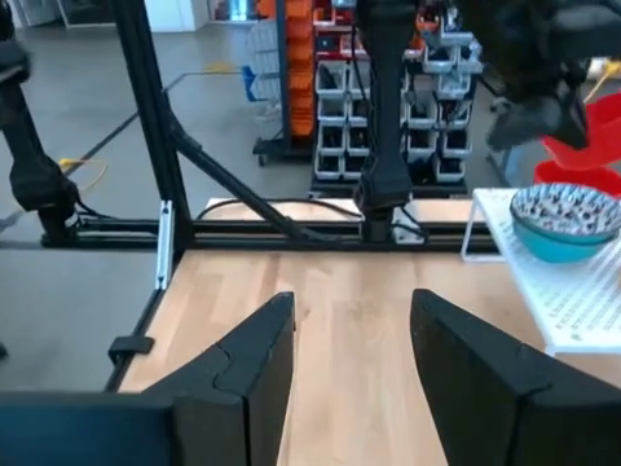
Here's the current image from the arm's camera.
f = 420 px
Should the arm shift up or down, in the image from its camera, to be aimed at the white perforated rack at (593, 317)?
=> Judging by the wrist camera, the tool tip reaches alignment with the white perforated rack by moving down.
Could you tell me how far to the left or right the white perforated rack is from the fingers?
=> Laterally, the white perforated rack lies away from the gripper tips by 292 mm right.
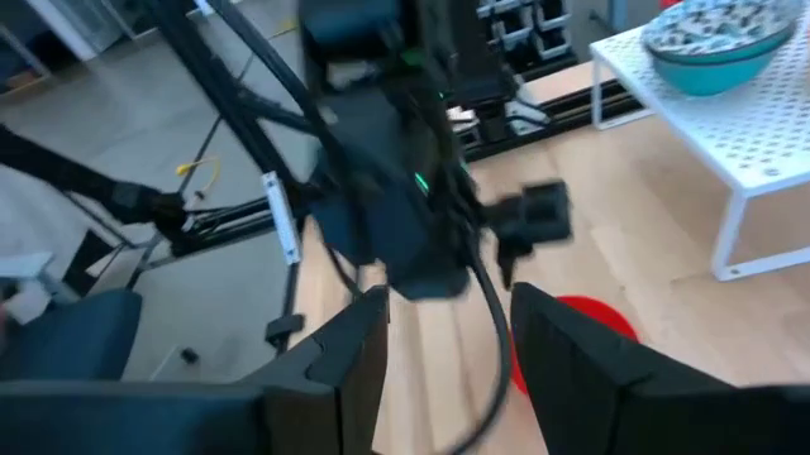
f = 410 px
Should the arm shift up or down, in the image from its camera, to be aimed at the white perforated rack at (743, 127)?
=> Judging by the wrist camera, the tool tip reaches alignment with the white perforated rack by moving up.
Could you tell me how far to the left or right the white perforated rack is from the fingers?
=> Laterally, the white perforated rack lies away from the gripper tips by 298 mm right.
